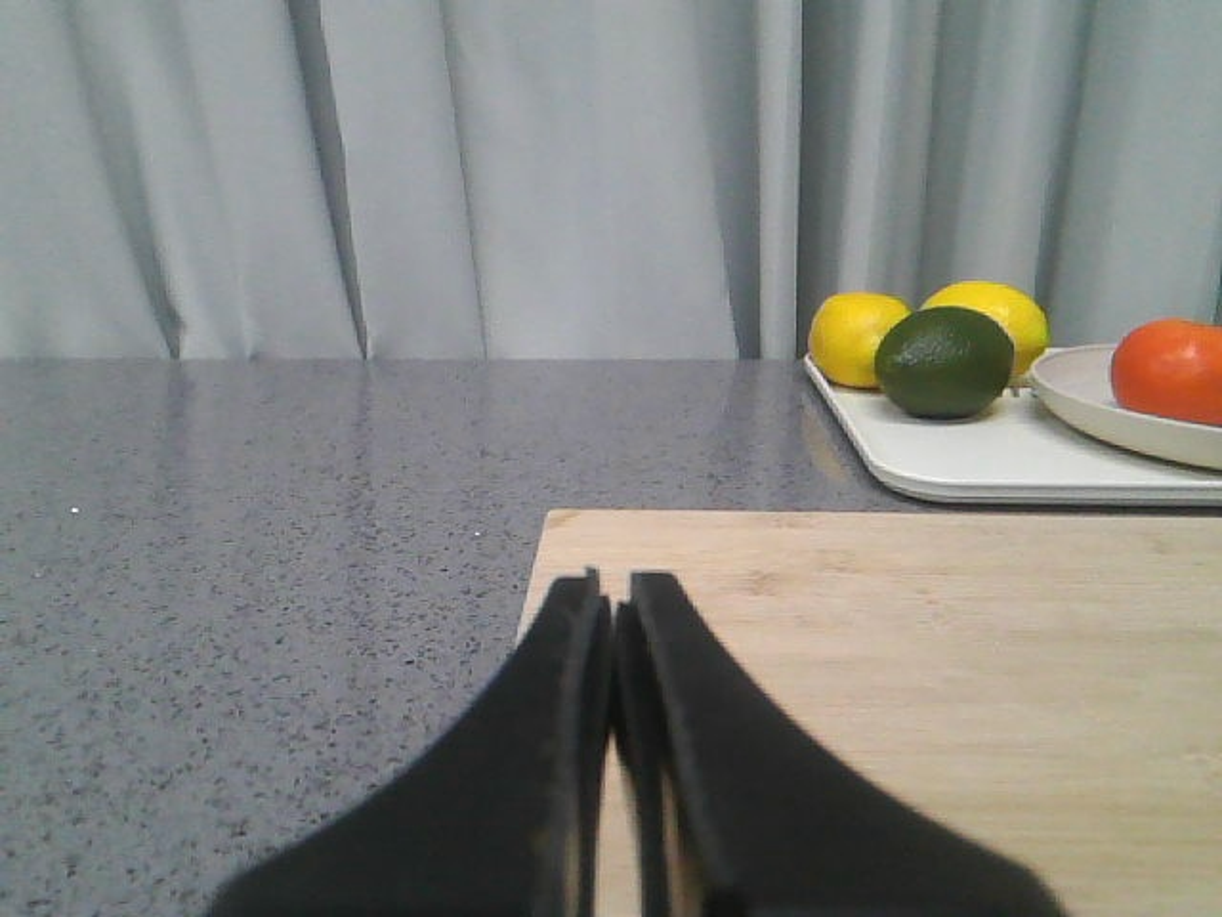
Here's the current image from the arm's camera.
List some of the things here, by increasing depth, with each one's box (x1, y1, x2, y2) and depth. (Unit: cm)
wooden cutting board: [523, 510, 1222, 917]; 26.8 cm
white cutting board: [804, 355, 1222, 506]; 49.4 cm
red tomato: [1111, 319, 1222, 424]; 49.6 cm
white plate: [1029, 346, 1222, 470]; 57.9 cm
yellow lemon: [922, 281, 1050, 382]; 59.0 cm
yellow lemon: [808, 292, 911, 388]; 59.3 cm

